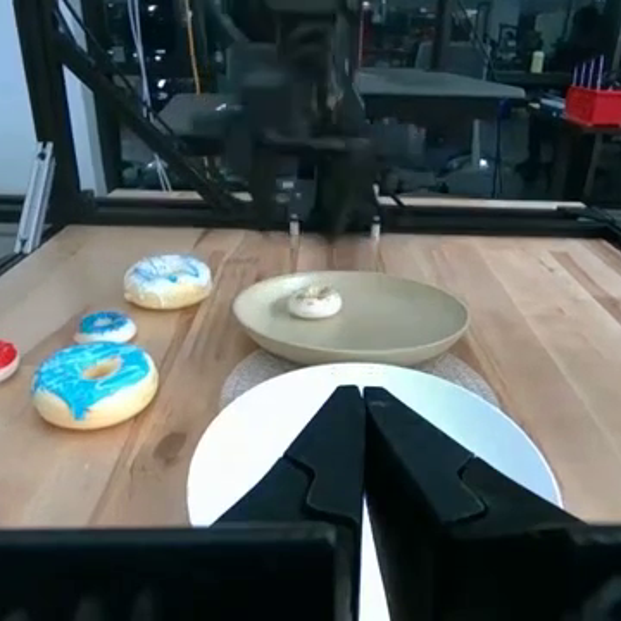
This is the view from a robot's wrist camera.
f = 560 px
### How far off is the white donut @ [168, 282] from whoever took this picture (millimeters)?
About 527 mm.

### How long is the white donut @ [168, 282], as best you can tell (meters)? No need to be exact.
0.08 m, roughly.

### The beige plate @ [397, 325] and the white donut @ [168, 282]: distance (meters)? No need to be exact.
approx 0.22 m

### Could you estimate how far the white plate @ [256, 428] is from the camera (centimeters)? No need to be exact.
The white plate @ [256, 428] sits about 34 cm away.

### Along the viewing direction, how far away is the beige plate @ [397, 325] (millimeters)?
I'd estimate 490 mm.

